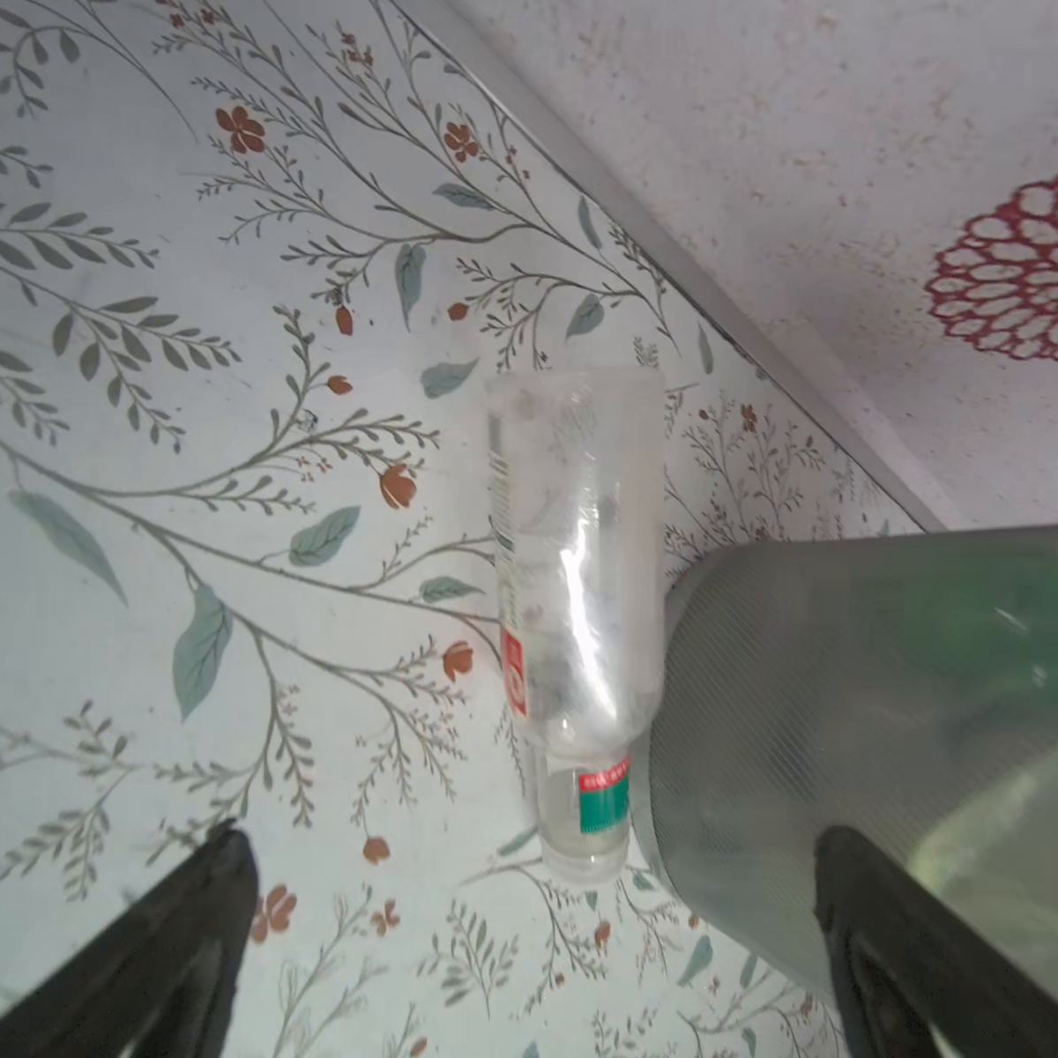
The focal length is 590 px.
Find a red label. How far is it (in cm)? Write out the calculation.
Location: (508, 641)
Endpoints: (510, 633), (518, 713)
Size in pixels = √((518 - 510)² + (713 - 633)²) = 80 px
Actual size ≈ 3.1 cm
Distance = focal length · actual size / size in pixels = 590 · 3.1 / 80 = 22.9 cm
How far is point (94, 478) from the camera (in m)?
0.181
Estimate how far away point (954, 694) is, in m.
0.213
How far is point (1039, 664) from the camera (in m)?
0.199
